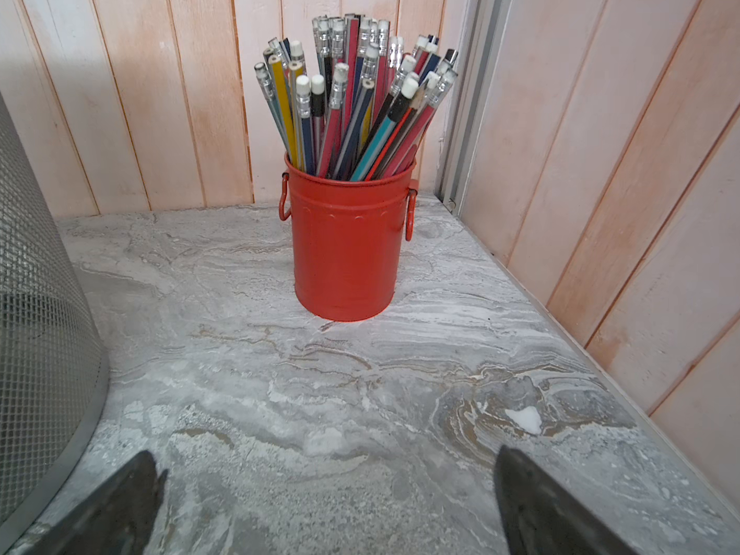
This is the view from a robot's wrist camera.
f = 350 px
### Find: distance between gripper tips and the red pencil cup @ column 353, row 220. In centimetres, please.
17 centimetres

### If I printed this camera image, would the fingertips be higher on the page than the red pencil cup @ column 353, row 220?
no

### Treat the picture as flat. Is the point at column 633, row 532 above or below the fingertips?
below

